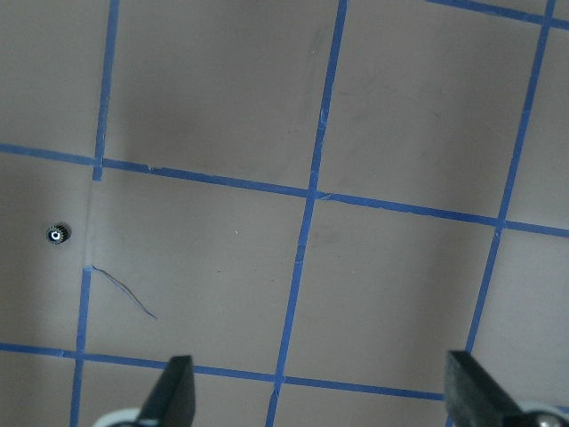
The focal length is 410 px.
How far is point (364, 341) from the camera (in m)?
0.52
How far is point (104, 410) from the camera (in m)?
0.52
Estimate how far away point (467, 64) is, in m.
0.47
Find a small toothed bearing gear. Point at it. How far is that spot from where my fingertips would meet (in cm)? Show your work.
Where the fingertips would meet: pixel (316, 362), depth ≈ 16.0 cm
Small toothed bearing gear: pixel (58, 233), depth ≈ 47.0 cm
Ahead = object depth − fingertip depth = 47.0 − 16.0 = 31.0 cm
Right of the fingertips ≈ -27.1 cm
Down from the fingertips ≈ -3.5 cm
Total distance = √(ahead² + right² + down²) = √(31.0² + (-27.1)² + (-3.5)²) = 41.3 cm
